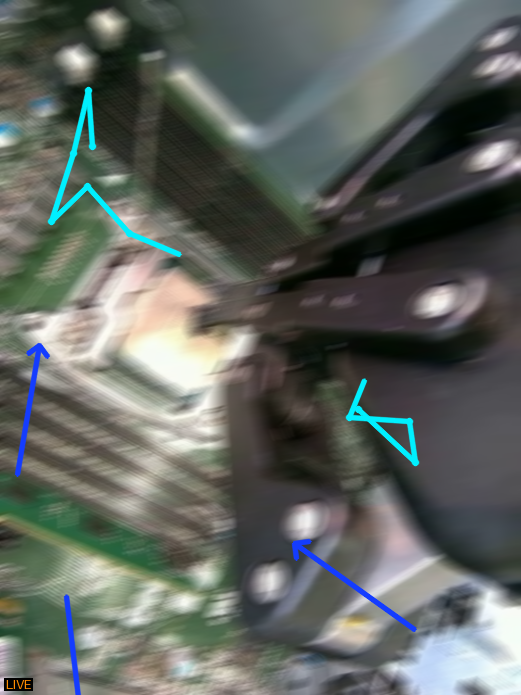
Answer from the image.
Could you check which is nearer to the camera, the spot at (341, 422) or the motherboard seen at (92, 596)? the motherboard seen at (92, 596)
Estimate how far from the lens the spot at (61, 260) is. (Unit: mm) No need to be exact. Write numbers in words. one hundred sixty-three millimetres
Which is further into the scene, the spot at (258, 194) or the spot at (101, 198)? the spot at (258, 194)
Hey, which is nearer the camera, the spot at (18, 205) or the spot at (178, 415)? the spot at (18, 205)
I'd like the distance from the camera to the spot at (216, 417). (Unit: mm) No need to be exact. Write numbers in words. one hundred ninety millimetres
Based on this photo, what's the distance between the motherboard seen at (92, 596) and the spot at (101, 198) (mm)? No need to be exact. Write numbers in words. one hundred fifty-eight millimetres
